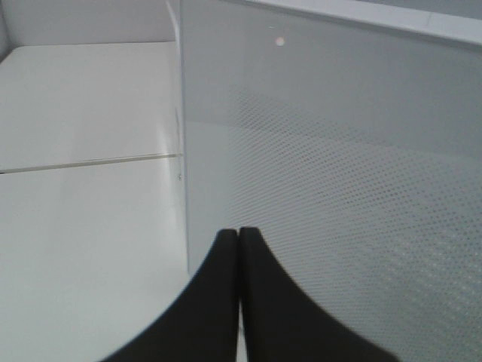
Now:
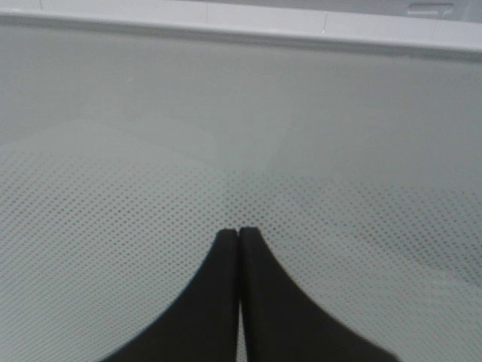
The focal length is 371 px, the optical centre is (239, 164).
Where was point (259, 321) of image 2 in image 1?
on the gripper
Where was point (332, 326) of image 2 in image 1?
on the gripper
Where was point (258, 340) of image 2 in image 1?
on the gripper
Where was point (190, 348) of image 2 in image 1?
on the gripper
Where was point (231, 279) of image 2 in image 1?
on the gripper
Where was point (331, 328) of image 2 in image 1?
on the gripper
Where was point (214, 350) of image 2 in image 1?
on the gripper
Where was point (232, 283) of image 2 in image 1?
on the gripper
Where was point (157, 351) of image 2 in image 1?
on the gripper
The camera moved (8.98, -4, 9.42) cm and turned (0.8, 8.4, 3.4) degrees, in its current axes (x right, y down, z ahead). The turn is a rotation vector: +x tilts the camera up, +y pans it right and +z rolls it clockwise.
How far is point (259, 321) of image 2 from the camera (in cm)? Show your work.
In image 1: it moves with the camera, so can't triangulate
Depth by eye ~ 7.0 cm
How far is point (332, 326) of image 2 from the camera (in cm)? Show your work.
In image 1: it moves with the camera, so can't triangulate
Depth by eye ~ 6.7 cm
